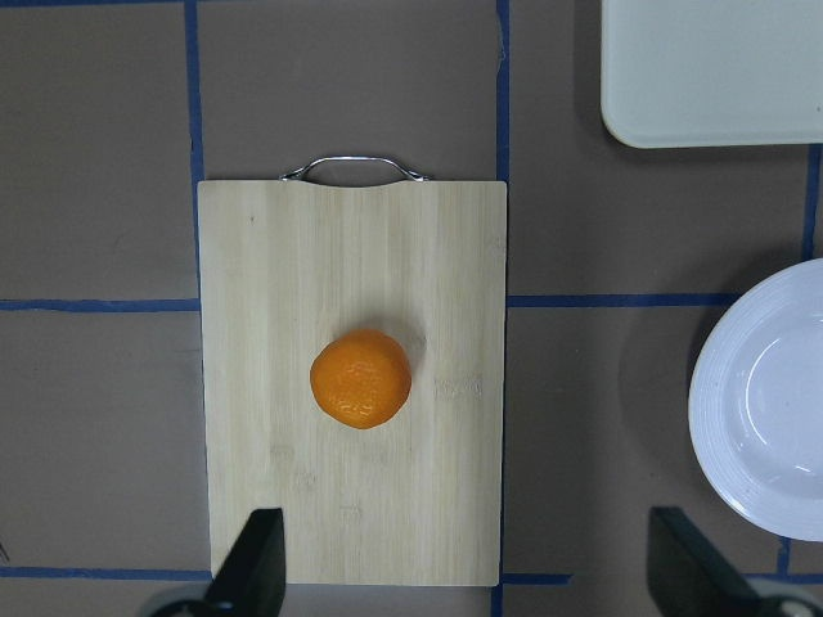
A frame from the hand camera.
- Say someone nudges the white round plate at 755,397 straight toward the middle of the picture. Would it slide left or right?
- Left
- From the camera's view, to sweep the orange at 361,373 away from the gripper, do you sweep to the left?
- Yes
